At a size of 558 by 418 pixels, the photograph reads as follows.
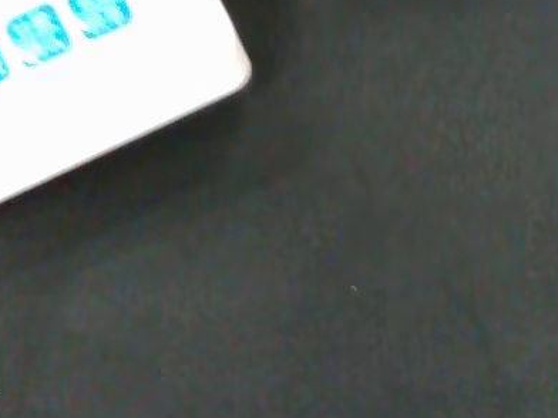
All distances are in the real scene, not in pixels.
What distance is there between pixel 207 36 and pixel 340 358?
0.085 meters

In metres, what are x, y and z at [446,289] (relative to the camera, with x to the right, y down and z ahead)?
(0.040, 0.019, 0.206)

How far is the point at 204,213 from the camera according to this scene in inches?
8.87

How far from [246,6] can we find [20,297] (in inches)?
3.91

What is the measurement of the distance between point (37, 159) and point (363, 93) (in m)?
0.084

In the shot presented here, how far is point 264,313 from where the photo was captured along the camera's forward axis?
0.213 meters

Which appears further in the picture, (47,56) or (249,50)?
(249,50)

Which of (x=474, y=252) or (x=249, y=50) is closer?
(x=474, y=252)

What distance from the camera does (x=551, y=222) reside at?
206 mm

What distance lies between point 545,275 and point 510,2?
77 mm

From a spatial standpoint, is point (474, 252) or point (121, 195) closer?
point (474, 252)

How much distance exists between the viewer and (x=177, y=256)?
8.76 inches

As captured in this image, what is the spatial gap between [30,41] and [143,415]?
0.093 meters

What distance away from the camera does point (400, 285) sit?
0.208m

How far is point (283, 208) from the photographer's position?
0.727 ft

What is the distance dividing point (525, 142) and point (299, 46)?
6.8 cm

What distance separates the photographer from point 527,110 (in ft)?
0.716

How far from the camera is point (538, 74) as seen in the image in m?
0.221

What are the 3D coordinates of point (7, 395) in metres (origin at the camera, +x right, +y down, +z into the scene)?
(-0.065, 0.045, 0.218)

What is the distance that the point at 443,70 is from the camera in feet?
0.745

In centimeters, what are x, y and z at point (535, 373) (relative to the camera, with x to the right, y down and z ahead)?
(5.8, 3.7, 19.5)
